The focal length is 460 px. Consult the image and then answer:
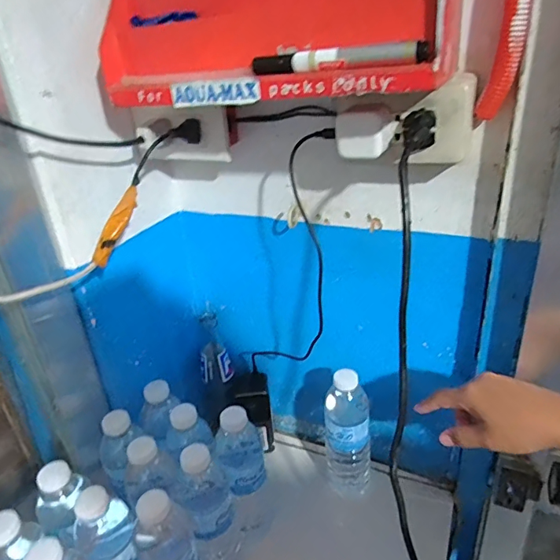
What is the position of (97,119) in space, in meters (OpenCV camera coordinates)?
(-0.197, -0.172, 0.490)

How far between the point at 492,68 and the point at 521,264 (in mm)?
187

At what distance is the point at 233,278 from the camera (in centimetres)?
65.8

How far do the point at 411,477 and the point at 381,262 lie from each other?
13.91 inches

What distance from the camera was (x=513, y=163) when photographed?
16.33 inches

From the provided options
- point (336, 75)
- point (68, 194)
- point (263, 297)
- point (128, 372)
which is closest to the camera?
point (336, 75)

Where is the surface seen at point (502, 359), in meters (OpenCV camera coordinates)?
(0.245, 0.087, 0.501)

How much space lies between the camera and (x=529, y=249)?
0.442m

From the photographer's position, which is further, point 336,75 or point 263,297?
point 263,297

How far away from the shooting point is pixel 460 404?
44.9 cm

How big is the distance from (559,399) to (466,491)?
29.5cm

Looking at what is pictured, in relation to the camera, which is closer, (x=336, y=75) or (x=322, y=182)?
(x=336, y=75)

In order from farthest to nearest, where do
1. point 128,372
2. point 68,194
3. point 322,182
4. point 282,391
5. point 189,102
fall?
point 282,391 → point 128,372 → point 322,182 → point 68,194 → point 189,102

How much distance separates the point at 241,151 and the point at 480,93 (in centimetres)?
27.2

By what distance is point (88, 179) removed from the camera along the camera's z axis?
48.7 cm

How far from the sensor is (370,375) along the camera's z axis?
646 millimetres

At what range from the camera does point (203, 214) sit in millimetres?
630

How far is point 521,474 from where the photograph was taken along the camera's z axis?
0.523 m

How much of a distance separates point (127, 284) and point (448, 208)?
0.392 m

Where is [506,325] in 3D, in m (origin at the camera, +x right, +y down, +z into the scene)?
(0.244, 0.049, 0.491)

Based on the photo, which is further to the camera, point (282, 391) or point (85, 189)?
point (282, 391)

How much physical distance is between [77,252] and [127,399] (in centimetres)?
20.7

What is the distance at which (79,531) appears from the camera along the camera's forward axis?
0.466m
